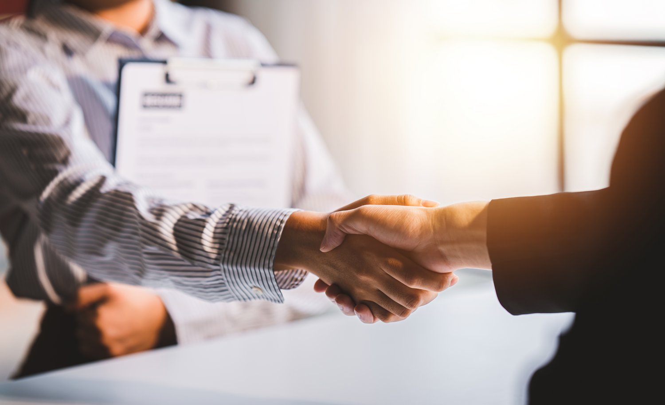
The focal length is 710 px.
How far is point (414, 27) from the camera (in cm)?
131.1
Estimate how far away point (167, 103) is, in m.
0.897
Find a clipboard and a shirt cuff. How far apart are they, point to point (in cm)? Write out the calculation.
Clipboard: at (208, 130), depth ≈ 92.0 cm
Shirt cuff: at (256, 254), depth ≈ 70.1 cm
Offset across the image ≈ 17.0 cm
Depth offset = 92.0 - 70.1 = 21.9 cm
Straight-line distance = sqrt(offset across the image^2 + depth offset^2) = sqrt(17.0^2 + 21.9^2) = 27.7 cm
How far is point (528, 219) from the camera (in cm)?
62.6
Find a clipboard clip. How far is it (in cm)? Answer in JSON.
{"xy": [212, 72], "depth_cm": 91.6}
